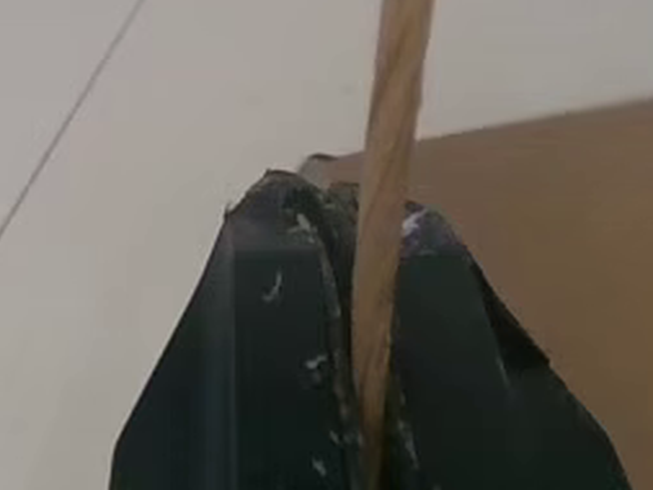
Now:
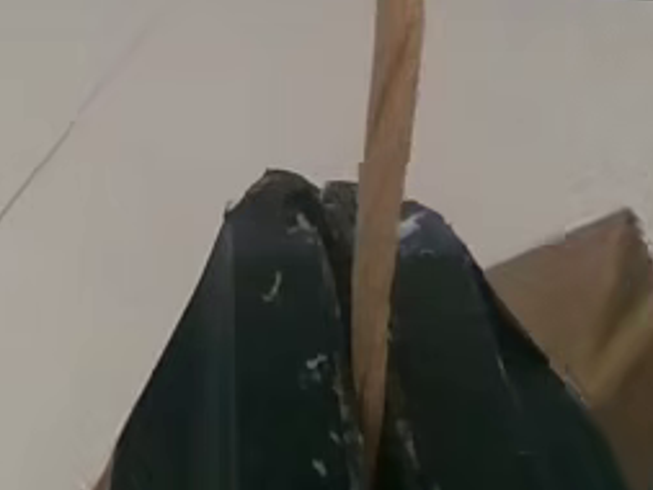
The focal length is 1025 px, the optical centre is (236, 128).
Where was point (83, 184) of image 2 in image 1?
[190, 1]
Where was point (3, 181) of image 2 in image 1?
[112, 10]
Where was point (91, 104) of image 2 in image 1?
out of view
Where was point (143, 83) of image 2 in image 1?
out of view
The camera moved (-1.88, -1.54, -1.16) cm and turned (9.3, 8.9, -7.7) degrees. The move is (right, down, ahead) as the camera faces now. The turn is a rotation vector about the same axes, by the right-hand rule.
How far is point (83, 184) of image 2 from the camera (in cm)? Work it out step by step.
Same point in image 1: (190, 1)
Lens distortion: small
Corrected for the turn = (190, 1) rotated by (-9.3, -8.9, 7.7) degrees = (36, 151)
Shift in x = 36 - 83 = -47 px
Pixels from centre = 36 - 236 = -200 px
Depth = (focal length * move right - pixels from centre * move ahead) / shift = (1025 * (-1.88) - (-200) * (-1.16)) / (-47) = (-1927 - 232) / (-47) = -2159 / (-47) = 45.9 cm
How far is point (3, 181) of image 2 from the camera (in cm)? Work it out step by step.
Same point in image 1: (112, 10)
Lens distortion: small
Corrected for the turn = (112, 10) rotated by (-9.3, -8.9, 7.7) degrees = (-46, 149)
Shift in x = -46 - 3 = -49 px
Pixels from centre = -46 - 236 = -282 px
Depth = (focal length * move right - pixels from centre * move ahead) / shift = (1025 * (-1.88) - (-282) * (-1.16)) / (-49) = (-1927 - 327.12) / (-49) = -2254.12 / (-49) = 46.0 cm
